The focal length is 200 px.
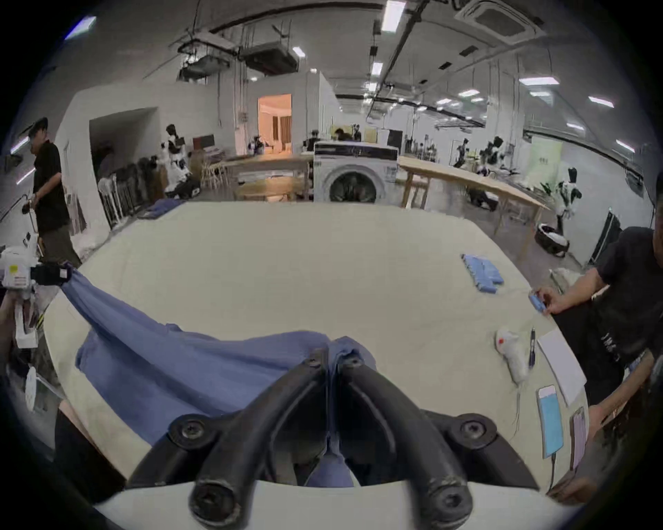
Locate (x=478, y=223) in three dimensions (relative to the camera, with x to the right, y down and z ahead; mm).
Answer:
(2289, -658, 2467)

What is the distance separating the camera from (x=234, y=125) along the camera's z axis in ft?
14.13

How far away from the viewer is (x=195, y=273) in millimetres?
459

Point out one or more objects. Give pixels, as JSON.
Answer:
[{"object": "person", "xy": [624, 287]}, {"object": "shirt", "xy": [186, 365]}]

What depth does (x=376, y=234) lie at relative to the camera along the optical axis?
666mm

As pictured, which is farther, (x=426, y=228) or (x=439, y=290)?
(x=426, y=228)

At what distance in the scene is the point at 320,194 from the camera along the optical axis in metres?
1.40

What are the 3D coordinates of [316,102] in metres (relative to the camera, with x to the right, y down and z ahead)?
(-0.454, -4.790, 4.501)

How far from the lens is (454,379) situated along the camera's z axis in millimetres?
259

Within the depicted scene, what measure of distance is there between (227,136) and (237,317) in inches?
251.49

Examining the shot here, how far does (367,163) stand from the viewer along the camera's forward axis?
47.72 inches

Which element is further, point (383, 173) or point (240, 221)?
point (383, 173)

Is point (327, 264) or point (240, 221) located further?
point (240, 221)

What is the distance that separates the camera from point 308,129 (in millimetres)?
4994

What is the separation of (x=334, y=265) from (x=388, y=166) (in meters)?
1.05

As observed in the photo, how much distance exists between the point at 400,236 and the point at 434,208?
2.74 metres

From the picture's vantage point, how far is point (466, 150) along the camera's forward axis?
4.41 m

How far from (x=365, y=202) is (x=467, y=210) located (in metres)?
2.71
